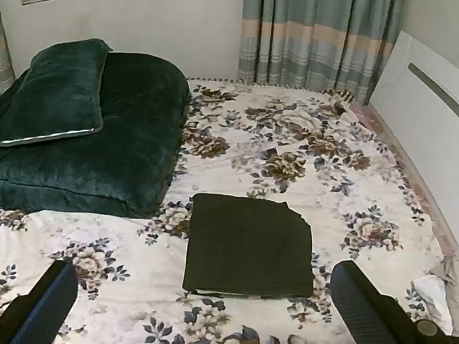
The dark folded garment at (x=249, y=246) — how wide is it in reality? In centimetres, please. around 31.6 centimetres
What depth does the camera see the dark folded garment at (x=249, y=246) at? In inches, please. around 28.5 inches
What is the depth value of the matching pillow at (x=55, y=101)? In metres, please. around 0.960 metres
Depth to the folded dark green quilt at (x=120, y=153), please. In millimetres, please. around 898 millimetres
